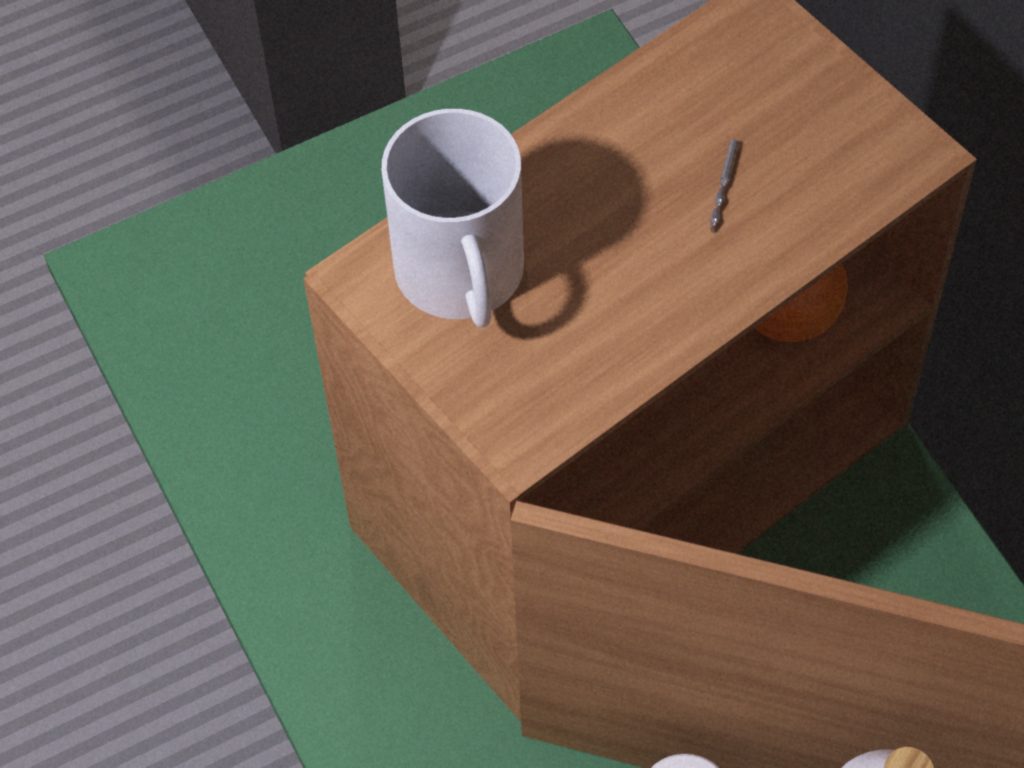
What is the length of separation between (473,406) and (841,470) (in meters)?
0.47

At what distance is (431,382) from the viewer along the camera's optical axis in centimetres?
145.7

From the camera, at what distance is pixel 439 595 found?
1.70 meters

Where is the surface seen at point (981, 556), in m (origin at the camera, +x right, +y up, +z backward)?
(0.368, -0.135, -1.787)

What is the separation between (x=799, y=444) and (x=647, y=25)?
1.29 m

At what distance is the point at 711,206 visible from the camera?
4.990ft

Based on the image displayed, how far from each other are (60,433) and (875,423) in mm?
1208

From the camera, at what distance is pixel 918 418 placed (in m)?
2.32

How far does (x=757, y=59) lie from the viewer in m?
1.58

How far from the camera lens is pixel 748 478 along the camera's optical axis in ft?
5.96

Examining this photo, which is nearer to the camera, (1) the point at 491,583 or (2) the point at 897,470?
(1) the point at 491,583

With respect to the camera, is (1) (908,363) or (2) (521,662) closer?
(2) (521,662)

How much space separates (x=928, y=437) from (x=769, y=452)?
537mm

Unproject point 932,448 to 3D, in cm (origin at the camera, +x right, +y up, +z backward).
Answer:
(42.9, -6.6, -232.3)

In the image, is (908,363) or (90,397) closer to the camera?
(908,363)

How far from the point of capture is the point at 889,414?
1844 millimetres

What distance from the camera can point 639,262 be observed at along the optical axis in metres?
1.50
